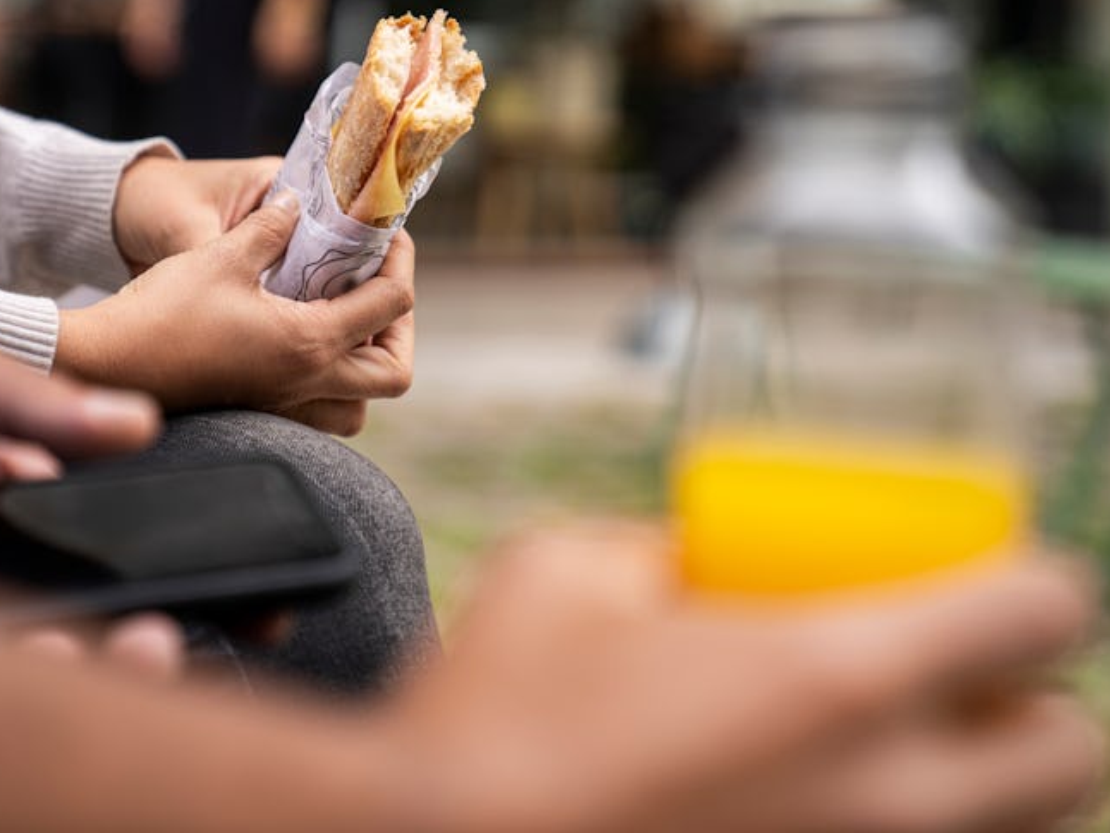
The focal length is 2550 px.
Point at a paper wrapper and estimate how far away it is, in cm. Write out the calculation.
Position in the image: (323, 220)
Edge pixels: (325, 297), (341, 66)
Size in the image = sqrt((341 - 325)**2 + (297 - 66)**2) = 232 px
Physical size ~ 10.2 cm
Distance = focal length * physical size / size in the image = 2550 * 10.2 / 232 = 112.1 cm
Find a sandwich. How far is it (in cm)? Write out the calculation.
Position in the image: (402, 114)
Edge pixels: (353, 217), (447, 19)
Size in the image = sqrt((447 - 353)**2 + (217 - 19)**2) = 219 px
Physical size ~ 9.3 cm
Distance = focal length * physical size / size in the image = 2550 * 9.3 / 219 = 108.3 cm
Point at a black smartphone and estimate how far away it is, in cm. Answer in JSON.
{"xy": [129, 540], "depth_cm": 83.7}
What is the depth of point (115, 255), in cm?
120.2
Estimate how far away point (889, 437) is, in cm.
74.6
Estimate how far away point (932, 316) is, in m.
0.760
